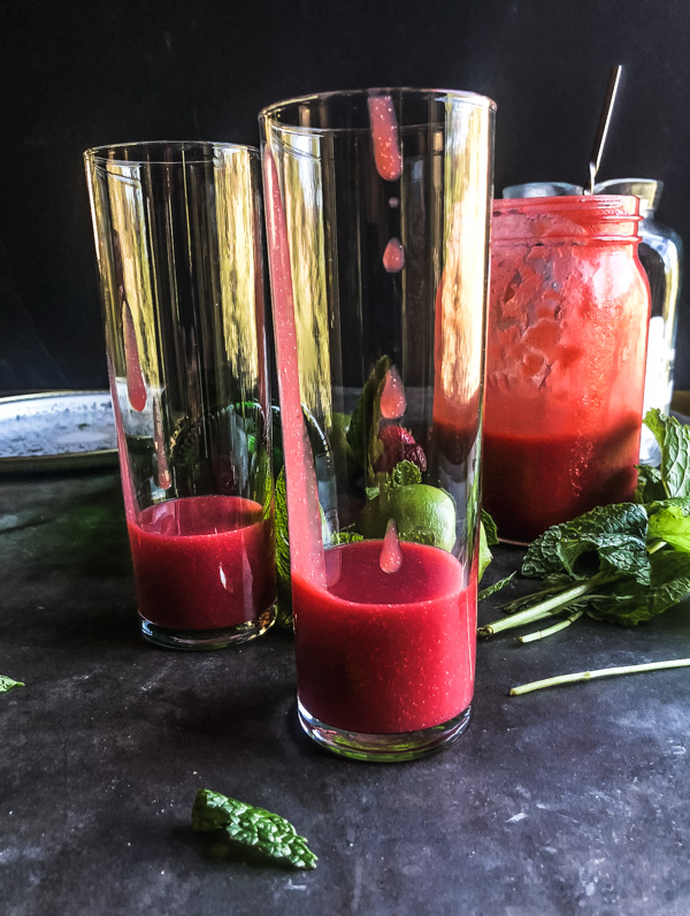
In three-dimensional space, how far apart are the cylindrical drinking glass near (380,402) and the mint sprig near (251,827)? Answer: About 4.3 inches.
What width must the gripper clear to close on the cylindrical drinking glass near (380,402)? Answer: About 2.0 inches.
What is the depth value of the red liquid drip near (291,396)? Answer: About 12.6 inches.
